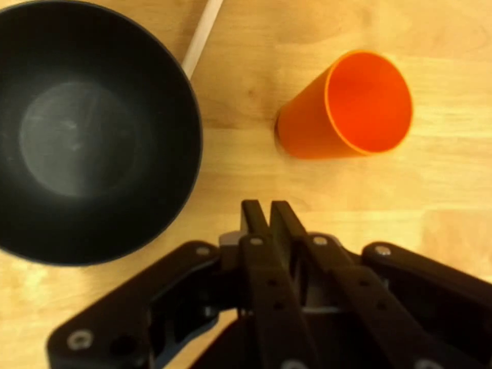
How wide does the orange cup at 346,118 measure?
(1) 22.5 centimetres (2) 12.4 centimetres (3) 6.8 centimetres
3
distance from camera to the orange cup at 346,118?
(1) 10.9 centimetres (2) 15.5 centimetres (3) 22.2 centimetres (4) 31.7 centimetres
4
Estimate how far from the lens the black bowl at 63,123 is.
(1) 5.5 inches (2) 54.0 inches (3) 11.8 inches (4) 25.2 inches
3
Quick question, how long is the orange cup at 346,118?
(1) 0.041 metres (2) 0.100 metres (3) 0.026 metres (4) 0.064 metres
2
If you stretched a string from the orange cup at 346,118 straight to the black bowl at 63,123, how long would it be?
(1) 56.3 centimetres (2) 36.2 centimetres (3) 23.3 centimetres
3
